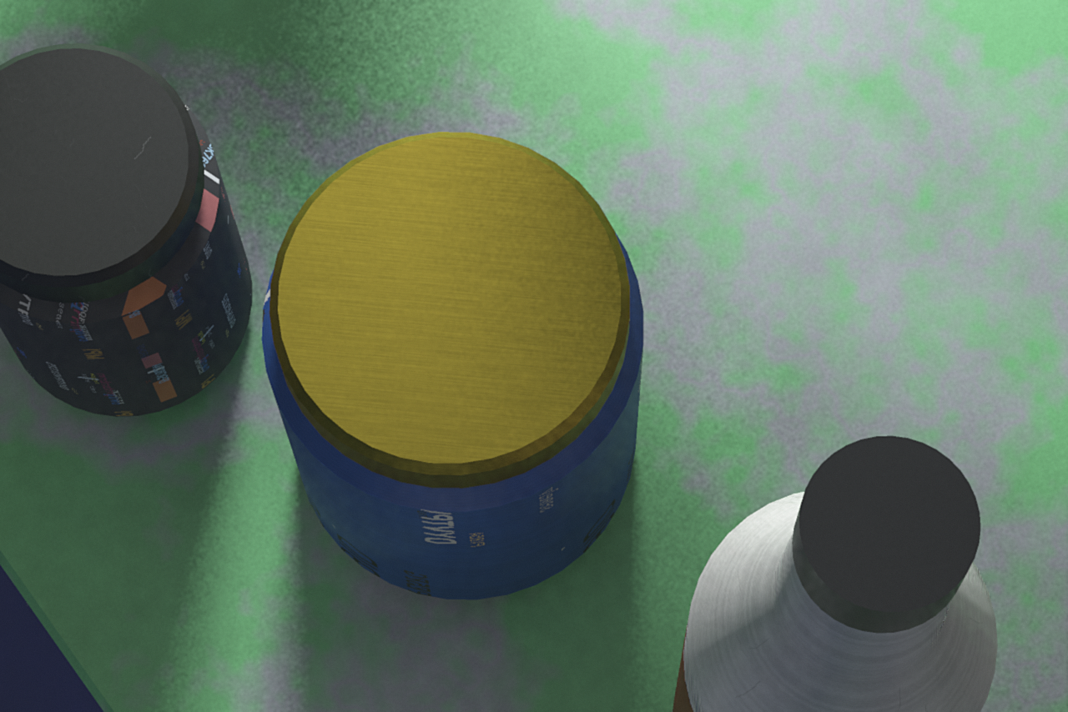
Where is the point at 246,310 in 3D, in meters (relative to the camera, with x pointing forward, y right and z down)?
(0.753, -0.070, -0.011)

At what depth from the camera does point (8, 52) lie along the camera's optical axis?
78.7 centimetres

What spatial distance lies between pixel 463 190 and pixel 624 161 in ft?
0.42

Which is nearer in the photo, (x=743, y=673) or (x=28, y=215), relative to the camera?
(x=743, y=673)

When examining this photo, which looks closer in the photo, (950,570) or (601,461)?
(950,570)

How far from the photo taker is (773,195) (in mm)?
774

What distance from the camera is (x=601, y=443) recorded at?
2.164ft

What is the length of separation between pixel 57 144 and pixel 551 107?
0.508ft

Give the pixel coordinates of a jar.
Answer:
(113, 234)

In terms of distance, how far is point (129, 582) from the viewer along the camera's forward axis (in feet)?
2.45

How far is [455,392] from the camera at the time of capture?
0.64 m

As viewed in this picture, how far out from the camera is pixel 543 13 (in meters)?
0.79

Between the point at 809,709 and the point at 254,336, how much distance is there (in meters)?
0.24

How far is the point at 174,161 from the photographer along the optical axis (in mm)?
670

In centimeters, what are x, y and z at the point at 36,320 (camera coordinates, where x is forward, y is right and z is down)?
(68.3, -11.0, -0.8)

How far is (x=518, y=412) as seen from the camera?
2.102 ft

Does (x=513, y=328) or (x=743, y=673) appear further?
(x=513, y=328)

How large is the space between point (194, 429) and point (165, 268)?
86mm
